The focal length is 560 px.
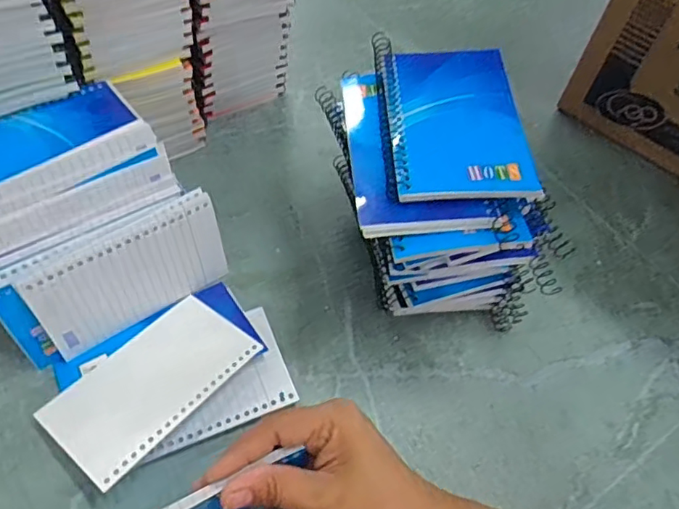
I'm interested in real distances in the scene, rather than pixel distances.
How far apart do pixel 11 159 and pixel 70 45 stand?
9.4cm

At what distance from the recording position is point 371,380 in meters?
0.40

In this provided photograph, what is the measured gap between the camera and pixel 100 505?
1.117 feet

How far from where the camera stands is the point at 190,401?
14.26 inches

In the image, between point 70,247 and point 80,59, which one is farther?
point 80,59

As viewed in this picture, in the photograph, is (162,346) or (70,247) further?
(162,346)

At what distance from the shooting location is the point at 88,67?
0.42 metres

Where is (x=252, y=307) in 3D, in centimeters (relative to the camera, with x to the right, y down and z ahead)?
(-6.6, 4.0, 42.3)

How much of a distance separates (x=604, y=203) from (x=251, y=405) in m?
0.37

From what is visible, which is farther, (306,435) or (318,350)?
(318,350)

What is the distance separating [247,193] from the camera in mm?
496

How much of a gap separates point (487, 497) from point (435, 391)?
2.93 inches

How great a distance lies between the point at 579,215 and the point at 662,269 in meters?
0.08

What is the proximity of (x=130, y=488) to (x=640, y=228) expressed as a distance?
463mm

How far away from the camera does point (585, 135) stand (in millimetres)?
562

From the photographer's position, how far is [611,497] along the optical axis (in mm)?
369

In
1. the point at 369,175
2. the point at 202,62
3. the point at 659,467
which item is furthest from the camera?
the point at 202,62

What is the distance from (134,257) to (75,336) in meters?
0.07

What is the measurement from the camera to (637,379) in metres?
0.42

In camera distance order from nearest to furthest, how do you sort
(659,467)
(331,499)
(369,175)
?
1. (331,499)
2. (369,175)
3. (659,467)

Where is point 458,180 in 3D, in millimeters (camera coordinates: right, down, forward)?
(67, -42, 314)

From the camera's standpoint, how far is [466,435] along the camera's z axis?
38.4 cm

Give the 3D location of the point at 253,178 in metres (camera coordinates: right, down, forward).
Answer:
(-0.079, -0.070, 0.509)
